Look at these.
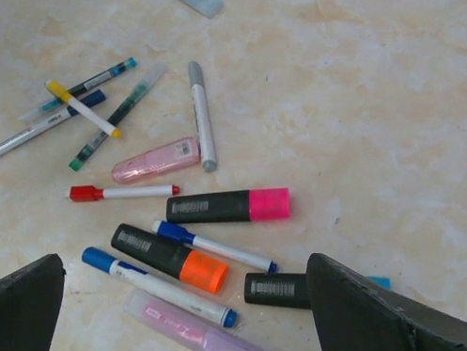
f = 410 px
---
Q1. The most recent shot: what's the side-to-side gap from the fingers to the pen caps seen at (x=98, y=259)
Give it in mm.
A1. left: 79 millimeters

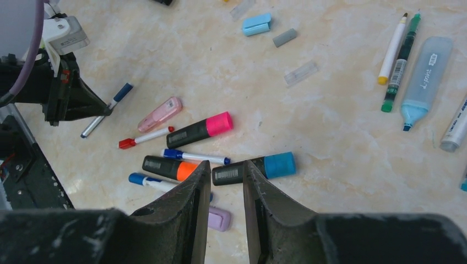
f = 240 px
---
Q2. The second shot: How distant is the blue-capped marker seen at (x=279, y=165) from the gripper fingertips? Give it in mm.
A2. 133 millimeters

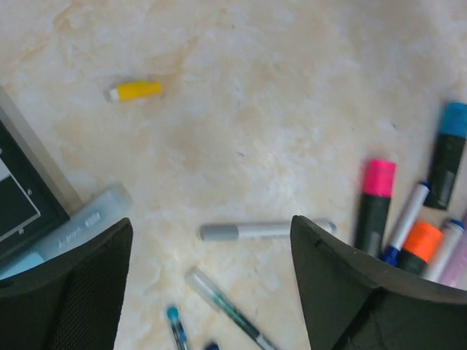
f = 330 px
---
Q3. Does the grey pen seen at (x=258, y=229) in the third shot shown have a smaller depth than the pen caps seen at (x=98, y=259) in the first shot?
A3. yes

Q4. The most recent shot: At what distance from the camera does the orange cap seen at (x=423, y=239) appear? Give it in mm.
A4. 308 millimeters

